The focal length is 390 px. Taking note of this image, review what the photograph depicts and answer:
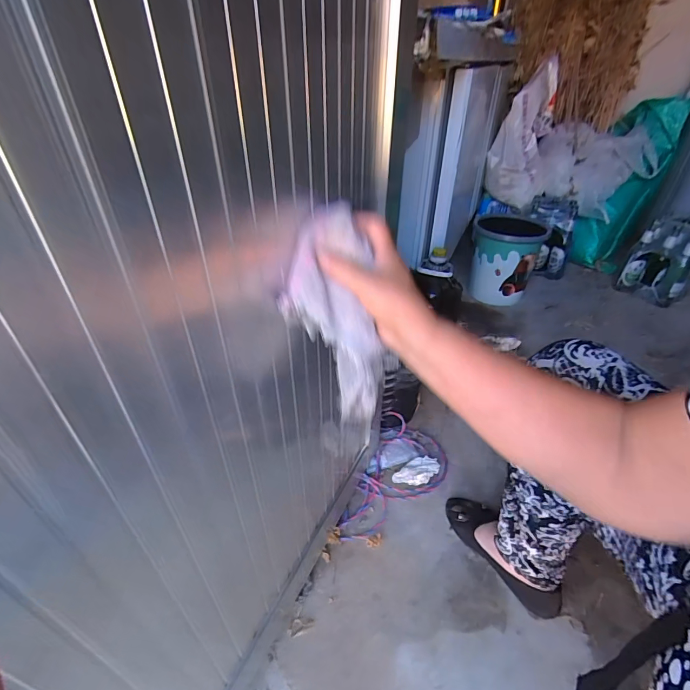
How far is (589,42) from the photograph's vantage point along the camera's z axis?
1.482 metres

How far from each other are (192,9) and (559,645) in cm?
86.0

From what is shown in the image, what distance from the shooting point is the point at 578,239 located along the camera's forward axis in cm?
152.7

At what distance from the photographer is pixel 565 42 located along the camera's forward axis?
1531 mm

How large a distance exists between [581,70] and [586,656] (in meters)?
1.898

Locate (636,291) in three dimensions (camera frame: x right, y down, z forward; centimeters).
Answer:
(108.0, -20.0, 143.9)

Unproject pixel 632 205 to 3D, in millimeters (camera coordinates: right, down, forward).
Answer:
(1124, -547, 1517)

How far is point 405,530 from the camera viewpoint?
2.442ft

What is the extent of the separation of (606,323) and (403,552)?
1084 millimetres

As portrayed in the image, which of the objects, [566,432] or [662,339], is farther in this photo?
[662,339]

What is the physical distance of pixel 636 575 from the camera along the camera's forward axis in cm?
37.6

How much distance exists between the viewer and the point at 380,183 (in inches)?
19.87

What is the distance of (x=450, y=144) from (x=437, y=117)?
0.266 ft

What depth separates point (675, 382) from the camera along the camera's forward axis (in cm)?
108.5

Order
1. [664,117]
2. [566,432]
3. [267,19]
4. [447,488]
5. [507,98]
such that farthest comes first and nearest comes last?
[507,98] > [664,117] > [447,488] > [566,432] > [267,19]

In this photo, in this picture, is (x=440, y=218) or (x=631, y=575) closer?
(x=631, y=575)

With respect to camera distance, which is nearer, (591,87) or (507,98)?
(591,87)

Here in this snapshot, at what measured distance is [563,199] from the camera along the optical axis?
1527mm

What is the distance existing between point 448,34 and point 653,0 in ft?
4.416

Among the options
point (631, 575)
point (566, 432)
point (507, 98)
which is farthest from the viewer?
point (507, 98)

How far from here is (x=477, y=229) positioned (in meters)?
1.341

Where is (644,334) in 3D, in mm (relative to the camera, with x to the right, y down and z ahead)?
(971, -32, 1259)

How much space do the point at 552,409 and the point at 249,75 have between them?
334 mm
